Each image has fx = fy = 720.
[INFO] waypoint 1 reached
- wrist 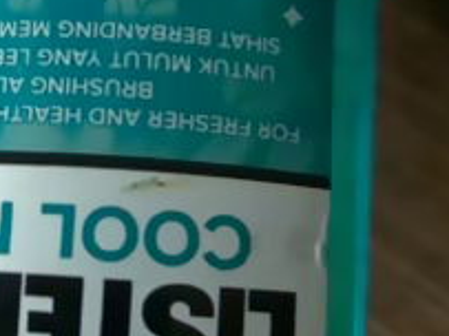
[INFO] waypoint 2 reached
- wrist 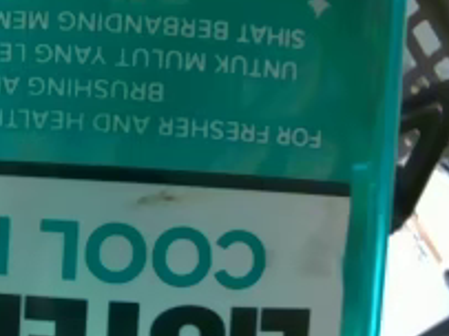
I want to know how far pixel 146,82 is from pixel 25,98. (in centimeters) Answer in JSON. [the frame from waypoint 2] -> {"estimate_cm": 1.2}
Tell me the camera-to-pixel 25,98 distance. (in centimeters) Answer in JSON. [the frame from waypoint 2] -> {"estimate_cm": 6.7}
